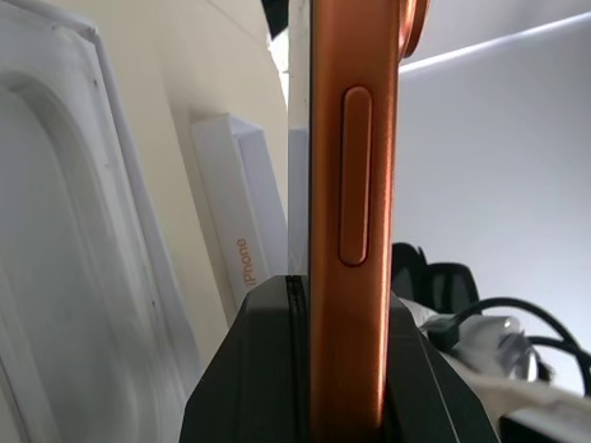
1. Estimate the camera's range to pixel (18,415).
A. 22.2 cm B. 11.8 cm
B. 11.8 cm
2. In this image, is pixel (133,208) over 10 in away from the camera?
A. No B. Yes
A. No
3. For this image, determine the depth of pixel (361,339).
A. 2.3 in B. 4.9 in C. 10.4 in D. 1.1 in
A. 2.3 in
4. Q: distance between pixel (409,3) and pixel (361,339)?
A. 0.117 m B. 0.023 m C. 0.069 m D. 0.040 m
D. 0.040 m
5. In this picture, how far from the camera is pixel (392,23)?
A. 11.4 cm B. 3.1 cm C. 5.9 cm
C. 5.9 cm
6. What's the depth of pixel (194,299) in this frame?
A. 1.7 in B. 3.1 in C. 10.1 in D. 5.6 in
C. 10.1 in
